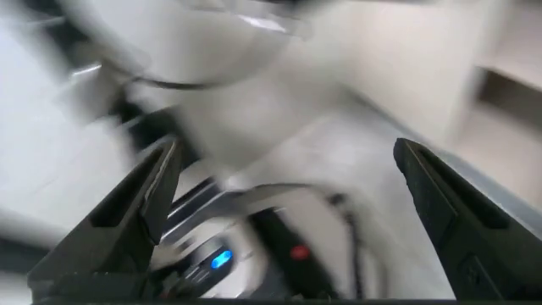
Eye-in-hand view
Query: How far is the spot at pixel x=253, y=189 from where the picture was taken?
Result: 0.975 meters
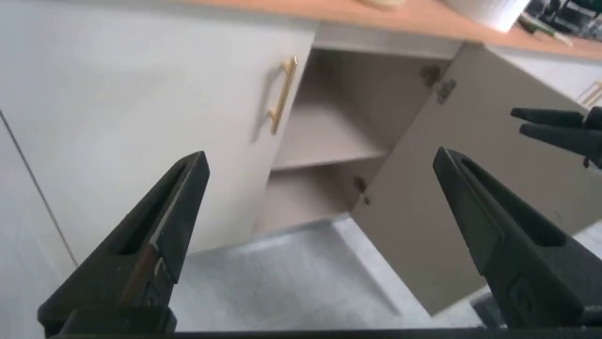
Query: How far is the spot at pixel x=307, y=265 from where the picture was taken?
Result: 1.017 meters
